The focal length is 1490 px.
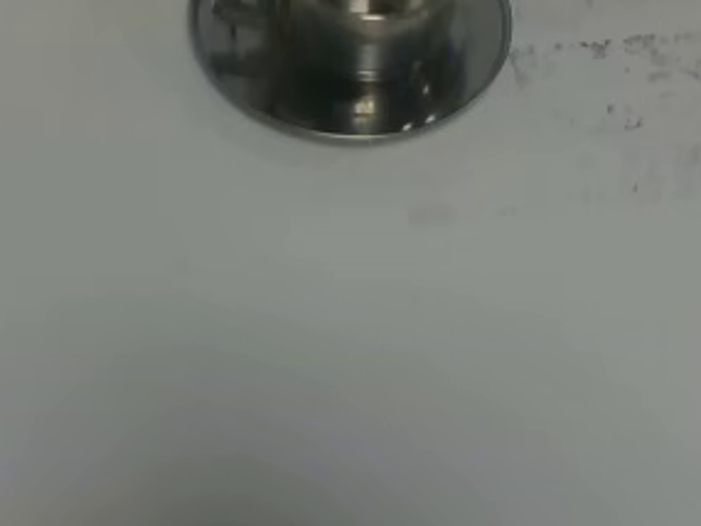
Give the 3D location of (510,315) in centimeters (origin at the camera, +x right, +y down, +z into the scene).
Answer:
(4.3, 1.4, 40.1)

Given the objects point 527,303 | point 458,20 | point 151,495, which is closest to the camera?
point 151,495

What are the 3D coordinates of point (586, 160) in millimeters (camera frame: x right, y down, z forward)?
(68, -29, 430)

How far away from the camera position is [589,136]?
17.12 inches

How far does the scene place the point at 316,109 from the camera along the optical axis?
0.42m

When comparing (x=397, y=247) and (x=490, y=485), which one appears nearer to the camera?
(x=490, y=485)

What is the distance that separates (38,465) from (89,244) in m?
0.07

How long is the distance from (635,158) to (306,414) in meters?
0.13

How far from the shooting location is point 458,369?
0.39 m

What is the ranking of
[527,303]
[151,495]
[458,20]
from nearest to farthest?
1. [151,495]
2. [527,303]
3. [458,20]

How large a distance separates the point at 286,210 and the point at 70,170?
0.06m

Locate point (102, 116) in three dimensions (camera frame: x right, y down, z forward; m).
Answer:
(-0.071, -0.042, 0.427)

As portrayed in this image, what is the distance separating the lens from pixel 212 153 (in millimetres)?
423

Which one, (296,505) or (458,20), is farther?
(458,20)

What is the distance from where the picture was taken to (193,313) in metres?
0.39

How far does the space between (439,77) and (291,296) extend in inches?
3.22

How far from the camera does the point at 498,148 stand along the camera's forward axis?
43.1cm

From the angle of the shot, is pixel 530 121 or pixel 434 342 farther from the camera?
pixel 530 121

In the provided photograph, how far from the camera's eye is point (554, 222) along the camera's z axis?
418mm

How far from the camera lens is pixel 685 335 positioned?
1.315ft

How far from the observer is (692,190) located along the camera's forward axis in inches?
16.81

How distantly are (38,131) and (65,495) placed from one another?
112mm

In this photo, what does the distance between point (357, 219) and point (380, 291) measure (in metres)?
0.02
